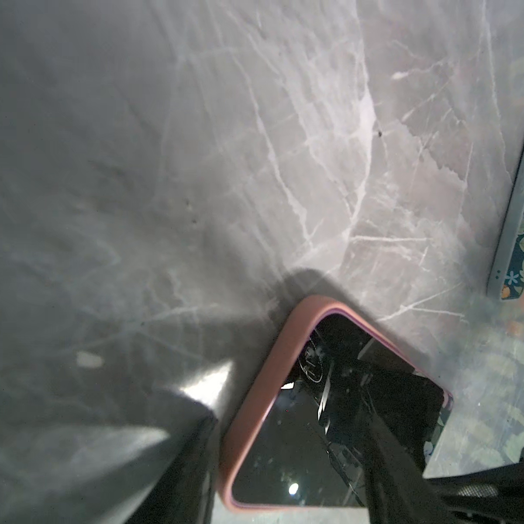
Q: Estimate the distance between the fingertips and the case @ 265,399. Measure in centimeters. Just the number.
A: 1.3
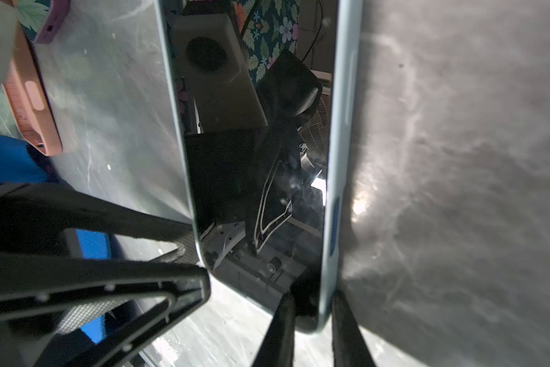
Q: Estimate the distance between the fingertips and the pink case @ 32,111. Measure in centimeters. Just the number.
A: 26.7
